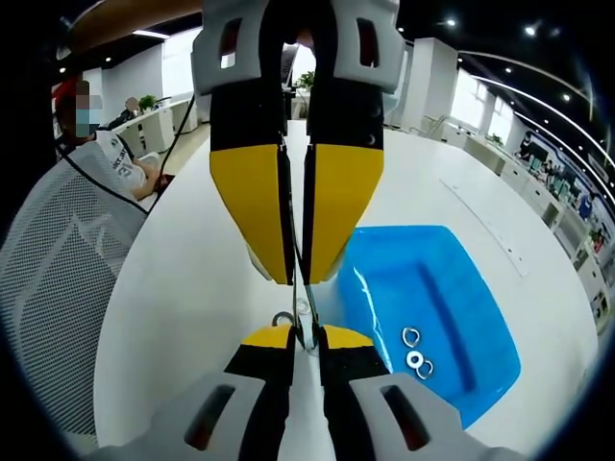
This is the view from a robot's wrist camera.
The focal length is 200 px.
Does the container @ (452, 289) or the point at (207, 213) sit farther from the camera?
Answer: The point at (207, 213) is deeper.
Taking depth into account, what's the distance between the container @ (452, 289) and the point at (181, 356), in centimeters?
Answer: Around 25 cm, point to point.
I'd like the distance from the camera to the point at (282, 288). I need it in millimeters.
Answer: 175 mm or so.
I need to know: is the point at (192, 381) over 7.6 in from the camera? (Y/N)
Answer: N
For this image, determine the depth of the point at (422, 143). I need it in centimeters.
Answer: Its depth is about 65 cm.
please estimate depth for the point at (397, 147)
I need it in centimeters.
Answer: Its depth is about 54 cm.
